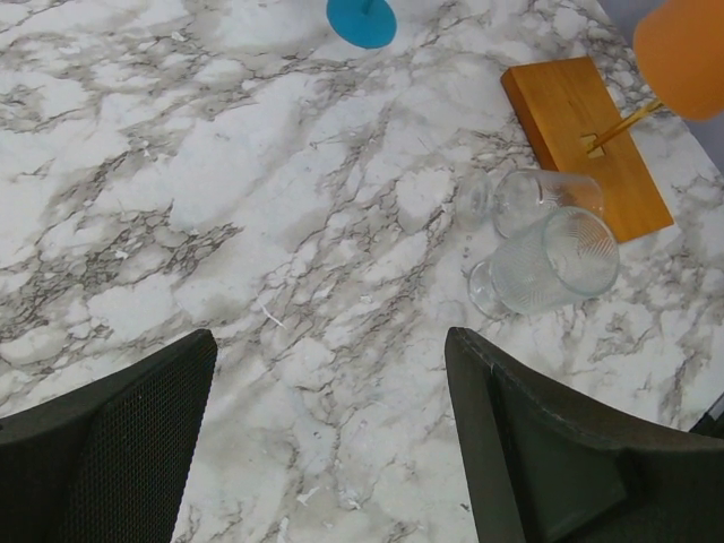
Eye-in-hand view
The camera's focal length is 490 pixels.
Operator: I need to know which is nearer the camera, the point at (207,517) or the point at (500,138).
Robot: Of the two, the point at (207,517) and the point at (500,138), the one nearest the camera is the point at (207,517).
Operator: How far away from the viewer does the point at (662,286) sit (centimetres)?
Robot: The photo places the point at (662,286) at a depth of 52.3 cm.
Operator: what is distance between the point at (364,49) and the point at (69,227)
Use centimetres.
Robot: In the real scene, the point at (364,49) and the point at (69,227) are separated by 31.8 cm, point to point.
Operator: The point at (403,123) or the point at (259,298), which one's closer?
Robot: Out of the point at (259,298) and the point at (403,123), closest to the camera is the point at (259,298).
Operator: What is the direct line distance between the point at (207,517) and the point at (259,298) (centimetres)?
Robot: Measured in 3D, the distance from the point at (207,517) to the point at (259,298) is 15.9 cm.
